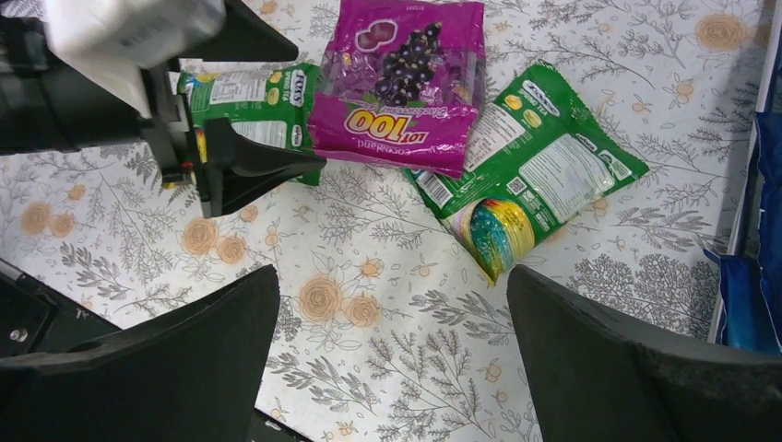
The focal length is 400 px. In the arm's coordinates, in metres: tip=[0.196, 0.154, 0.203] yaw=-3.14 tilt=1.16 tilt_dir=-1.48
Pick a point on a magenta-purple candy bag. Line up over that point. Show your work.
Magenta-purple candy bag: pixel (400, 91)
Going straight down, the gripper lands at: (442, 309)
Error right in the picture ≈ -0.024 m
Error up in the picture ≈ 0.177 m
Picture right, in the arm's axes = (cos(yaw), sin(yaw)) = (cos(-3.14), sin(-3.14)) = (-1.000, -0.002)
Picture up, in the arm's axes = (-sin(yaw), cos(yaw)) = (0.002, -1.000)
Move = error right · picture right + error up · picture up = -0.024 · (-1.000, -0.002) + 0.177 · (0.002, -1.000) = (0.024, -0.177) m
New position = tip + move = (0.196, 0.154) + (0.024, -0.177) = (0.220, -0.023) m
Distance to move = √(0.024² + (-0.177)²) = 0.179 m
Lined up to begin with (within 0.02 m)? 0.179 ≥ 0.02, so no
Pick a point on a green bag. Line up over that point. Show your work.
Green bag: pixel (265, 101)
Going straight down, the gripper lands at: (442, 309)
Error right in the picture ≈ -0.166 m
Error up in the picture ≈ 0.203 m
Picture right, in the arm's axes = (cos(yaw), sin(yaw)) = (cos(-3.14), sin(-3.14)) = (-1.000, -0.002)
Picture up, in the arm's axes = (-sin(yaw), cos(yaw)) = (0.002, -1.000)
Move = error right · picture right + error up · picture up = -0.166 · (-1.000, -0.002) + 0.203 · (0.002, -1.000) = (0.166, -0.203) m
New position = tip + move = (0.196, 0.154) + (0.166, -0.203) = (0.362, -0.049) m
Distance to move = √(0.166² + (-0.203)²) = 0.262 m
Lined up to begin with (within 0.02 m)? 0.262 ≥ 0.02, so no
